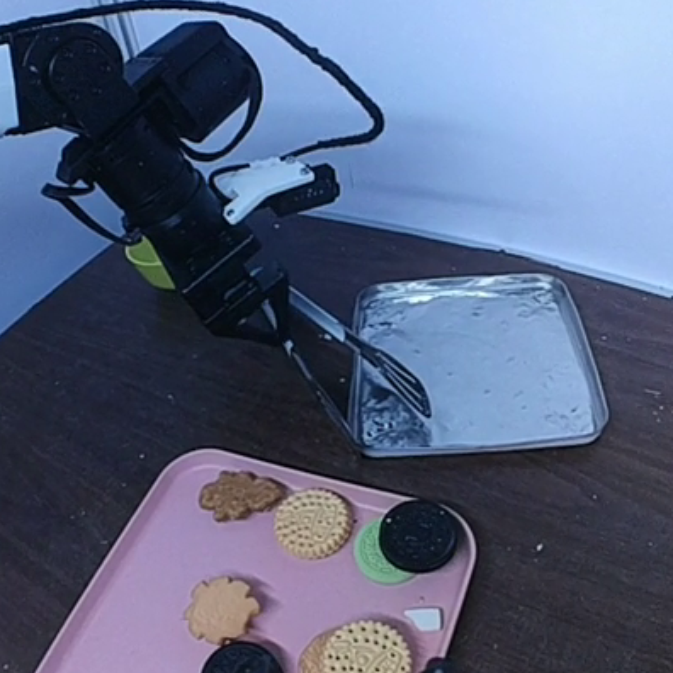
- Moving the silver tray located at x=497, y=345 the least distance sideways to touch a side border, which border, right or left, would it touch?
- Right
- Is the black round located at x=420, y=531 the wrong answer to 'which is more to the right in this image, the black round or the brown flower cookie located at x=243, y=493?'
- No
